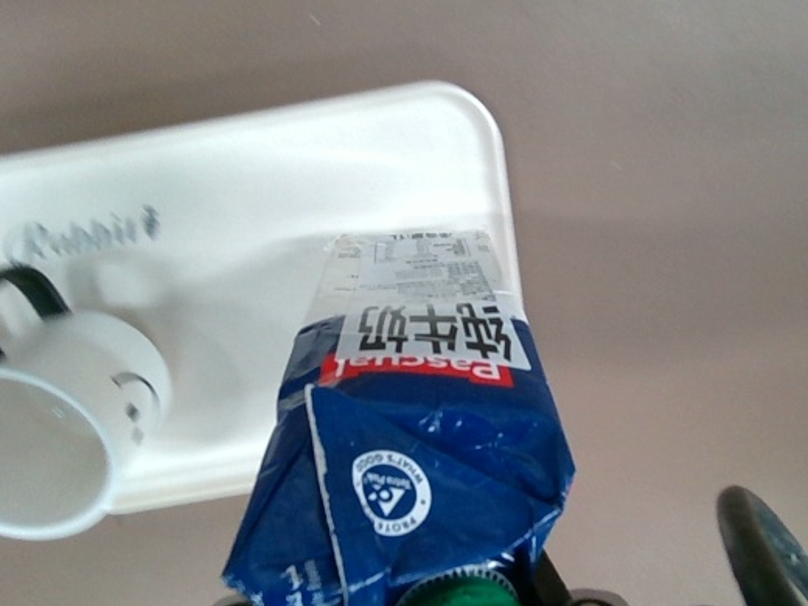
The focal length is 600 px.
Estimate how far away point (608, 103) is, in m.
0.32
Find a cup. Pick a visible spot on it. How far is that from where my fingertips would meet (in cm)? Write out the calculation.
Where the fingertips would meet: at (423, 555), depth ≈ 16.4 cm
Cup: at (58, 454), depth ≈ 31.4 cm
Ahead = object depth - fingertip depth = 31.4 - 16.4 = 15.0 cm
Right of the fingertips ≈ -20.3 cm
Down from the fingertips ≈ 0.3 cm
Straight-line distance = √(ahead² + right² + down²) = √(15.0² + (-20.3)² + 0.3²) = 25.2 cm
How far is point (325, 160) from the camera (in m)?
0.32
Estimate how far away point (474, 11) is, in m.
0.30
